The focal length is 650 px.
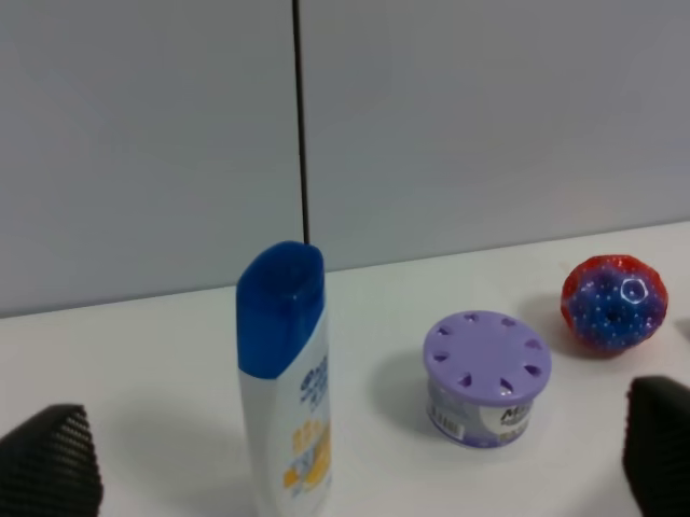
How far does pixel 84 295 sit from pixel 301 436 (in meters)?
0.270

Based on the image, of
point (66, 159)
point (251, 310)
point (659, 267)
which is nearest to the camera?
point (251, 310)

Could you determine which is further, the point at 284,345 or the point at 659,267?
the point at 659,267

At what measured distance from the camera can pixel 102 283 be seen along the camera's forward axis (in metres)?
0.502

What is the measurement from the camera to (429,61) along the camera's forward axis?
451 mm

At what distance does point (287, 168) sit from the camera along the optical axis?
478mm

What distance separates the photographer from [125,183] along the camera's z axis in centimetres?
45.8

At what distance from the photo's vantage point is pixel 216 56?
0.419m

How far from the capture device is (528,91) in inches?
19.09

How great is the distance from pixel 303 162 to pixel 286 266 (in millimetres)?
206

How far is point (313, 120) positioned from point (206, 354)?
0.180 m

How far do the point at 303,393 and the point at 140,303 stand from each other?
9.77 inches

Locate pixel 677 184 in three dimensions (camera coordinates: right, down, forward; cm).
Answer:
(29.2, -6.0, 57.9)

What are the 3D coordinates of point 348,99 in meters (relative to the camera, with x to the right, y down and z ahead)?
(0.004, -0.107, 0.455)

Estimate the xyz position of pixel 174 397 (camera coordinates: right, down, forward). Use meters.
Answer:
(-0.109, 0.093, 0.426)

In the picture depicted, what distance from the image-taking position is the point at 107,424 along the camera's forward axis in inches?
16.03

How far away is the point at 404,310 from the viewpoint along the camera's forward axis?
501mm

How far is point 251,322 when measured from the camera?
0.894ft

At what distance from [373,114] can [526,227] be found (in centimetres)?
18.5

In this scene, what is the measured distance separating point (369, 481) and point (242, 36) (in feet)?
0.925

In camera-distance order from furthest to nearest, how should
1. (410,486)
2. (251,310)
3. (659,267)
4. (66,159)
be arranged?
(659,267)
(66,159)
(410,486)
(251,310)

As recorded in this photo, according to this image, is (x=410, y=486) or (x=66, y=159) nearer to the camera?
(x=410, y=486)

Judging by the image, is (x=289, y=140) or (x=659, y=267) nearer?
(x=289, y=140)
